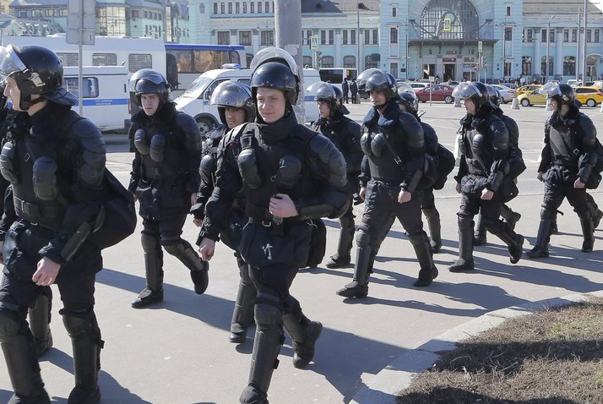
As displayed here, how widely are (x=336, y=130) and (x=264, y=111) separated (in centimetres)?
376

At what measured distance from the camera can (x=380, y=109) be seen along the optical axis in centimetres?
652

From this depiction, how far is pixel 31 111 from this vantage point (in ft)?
12.9

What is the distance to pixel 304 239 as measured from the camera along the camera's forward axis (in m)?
4.17

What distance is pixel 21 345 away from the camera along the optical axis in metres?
3.93

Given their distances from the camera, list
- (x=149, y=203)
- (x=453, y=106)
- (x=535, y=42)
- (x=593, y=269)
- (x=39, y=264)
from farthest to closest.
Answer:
(x=535, y=42) → (x=453, y=106) → (x=593, y=269) → (x=149, y=203) → (x=39, y=264)

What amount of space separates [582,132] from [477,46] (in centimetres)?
7402

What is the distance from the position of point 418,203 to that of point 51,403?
3.64 m

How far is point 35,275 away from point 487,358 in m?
2.67

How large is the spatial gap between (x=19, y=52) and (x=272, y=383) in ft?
8.02

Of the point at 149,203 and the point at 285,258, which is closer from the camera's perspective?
the point at 285,258

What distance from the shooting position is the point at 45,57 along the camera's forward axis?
155 inches

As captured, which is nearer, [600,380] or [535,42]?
[600,380]

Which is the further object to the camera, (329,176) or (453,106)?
(453,106)

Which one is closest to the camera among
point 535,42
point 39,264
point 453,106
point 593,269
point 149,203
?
point 39,264

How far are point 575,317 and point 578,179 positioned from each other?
2.87 m

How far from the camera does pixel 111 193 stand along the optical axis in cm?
409

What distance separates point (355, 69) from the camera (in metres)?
77.6

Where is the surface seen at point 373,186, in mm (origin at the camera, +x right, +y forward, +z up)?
(642, 6548, 140)

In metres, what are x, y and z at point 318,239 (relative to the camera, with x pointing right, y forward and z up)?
(0.10, 4.29, -0.22)

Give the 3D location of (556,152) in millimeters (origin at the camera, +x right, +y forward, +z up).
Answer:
(2759, 7949, 534)

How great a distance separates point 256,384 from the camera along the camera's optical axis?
4.04m

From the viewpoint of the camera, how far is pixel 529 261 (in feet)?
25.5
